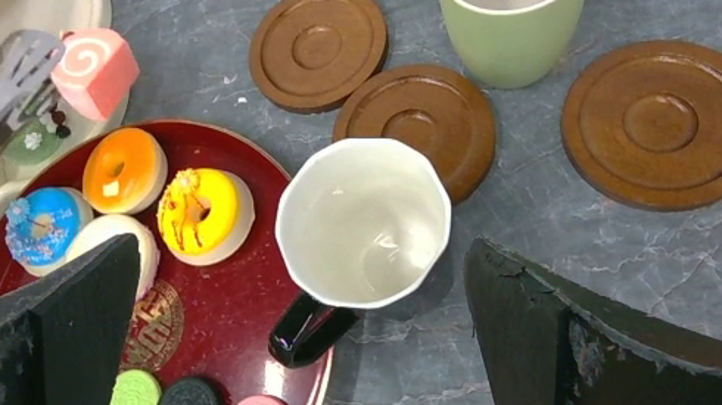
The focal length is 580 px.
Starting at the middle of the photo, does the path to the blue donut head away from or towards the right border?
away from
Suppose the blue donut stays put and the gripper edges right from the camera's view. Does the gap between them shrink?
no
